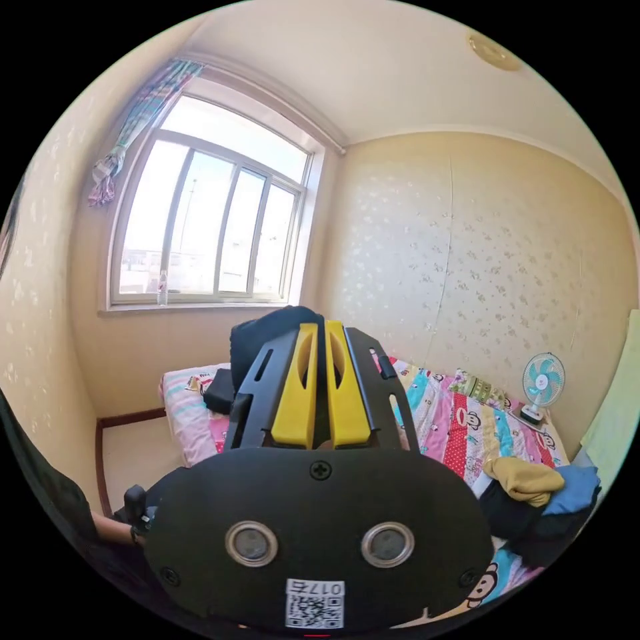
distance camera pixel <321, 193>
Answer in feet.
5.9 feet

What is the Euclidean distance between pixel <252, 181> and pixel <321, 193>? Answer in feet.
2.6 feet

Which of pixel <252, 181> or pixel <434, 450> is the shorter distance from the camera?
pixel <434, 450>

